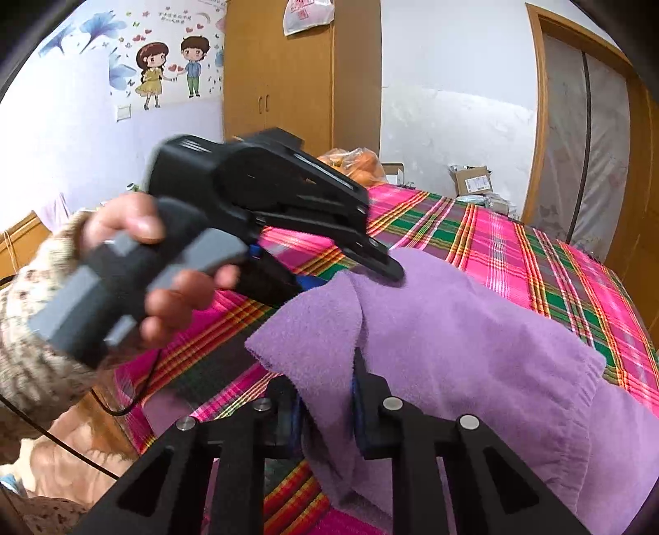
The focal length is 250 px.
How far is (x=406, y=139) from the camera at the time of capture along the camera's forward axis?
51.09 inches

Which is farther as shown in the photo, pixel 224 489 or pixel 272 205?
pixel 272 205

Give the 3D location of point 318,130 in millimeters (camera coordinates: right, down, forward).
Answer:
(-39, -724, 992)

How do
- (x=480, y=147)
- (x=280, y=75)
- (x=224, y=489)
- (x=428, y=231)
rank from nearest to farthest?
(x=224, y=489)
(x=428, y=231)
(x=280, y=75)
(x=480, y=147)

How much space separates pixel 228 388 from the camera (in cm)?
15.9

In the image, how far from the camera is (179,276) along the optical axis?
0.334ft

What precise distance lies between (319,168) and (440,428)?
12.9cm

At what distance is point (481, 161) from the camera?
1.09m

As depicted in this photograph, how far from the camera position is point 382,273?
6.73 inches

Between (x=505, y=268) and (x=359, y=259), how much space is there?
0.27 meters

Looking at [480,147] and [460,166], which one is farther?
[460,166]

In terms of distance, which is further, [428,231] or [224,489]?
[428,231]

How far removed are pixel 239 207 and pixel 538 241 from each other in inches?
23.28

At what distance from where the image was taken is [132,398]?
13.9 centimetres

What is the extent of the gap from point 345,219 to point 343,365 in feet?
0.28

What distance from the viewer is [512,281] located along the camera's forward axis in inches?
10.67

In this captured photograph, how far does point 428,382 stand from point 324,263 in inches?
7.82

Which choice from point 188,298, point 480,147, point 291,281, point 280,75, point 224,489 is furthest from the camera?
point 480,147

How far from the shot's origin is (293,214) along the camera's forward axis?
5.52 inches

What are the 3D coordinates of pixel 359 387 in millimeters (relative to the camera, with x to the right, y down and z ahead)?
(12, 36, 86)

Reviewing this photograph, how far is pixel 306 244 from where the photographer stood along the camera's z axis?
0.34 metres

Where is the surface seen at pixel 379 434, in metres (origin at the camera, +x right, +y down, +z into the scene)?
(0.015, 0.043, 0.064)

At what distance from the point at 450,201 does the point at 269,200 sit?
610 millimetres
